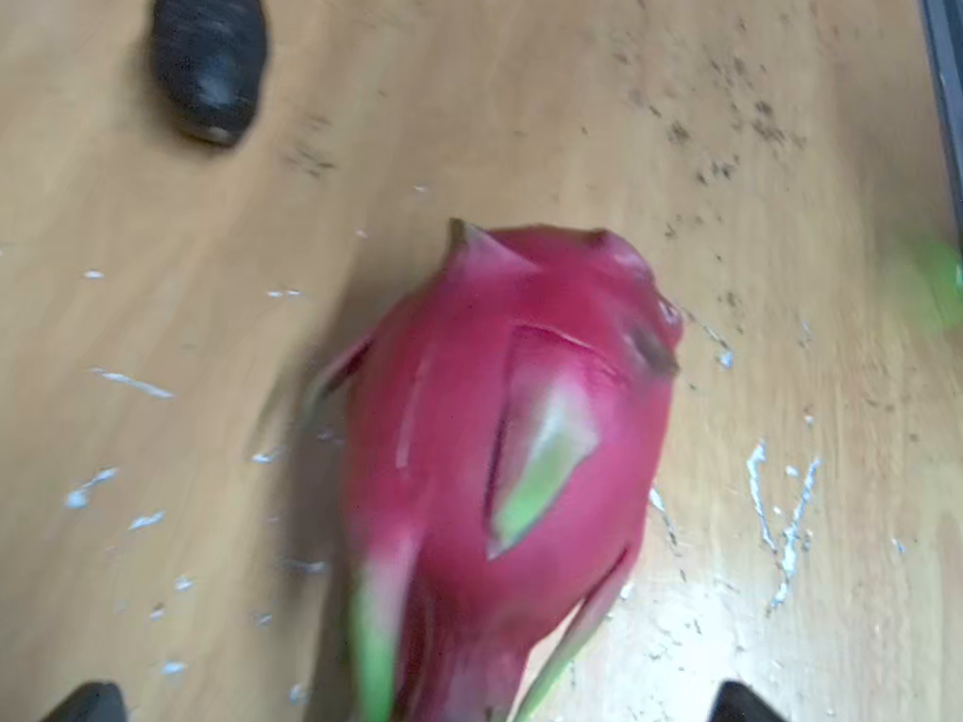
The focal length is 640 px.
Query: Exercise: find the lateral displacement from the fingertips to the dragon fruit near x=512, y=432. I need it in cm. Just the number. Positive means right.
Result: 3
Query: Looking down the gripper's axis, how far ahead of the tips is the dragon fruit near x=512, y=432? I need it in cm. Just the number.
Result: 6
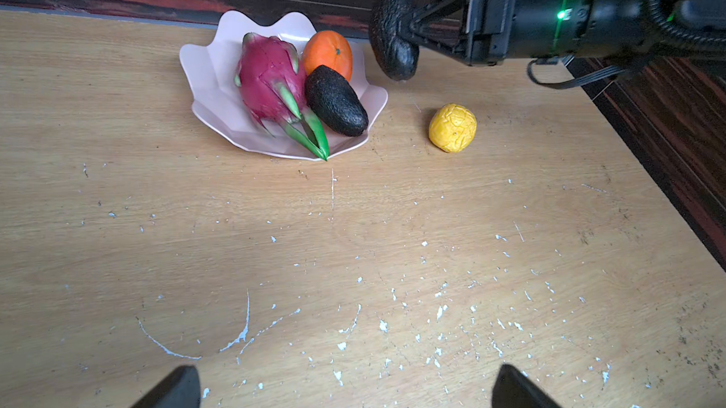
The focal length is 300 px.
Query: Exercise: find the lateral displacement from the fingertips to the yellow lemon near x=452, y=127. I need it in cm. Just the number. Count right as positive.
Result: 17
Query: Looking down the gripper's axis, how far ahead of the tips is the yellow lemon near x=452, y=127? I need it in cm. Just the number.
Result: 38
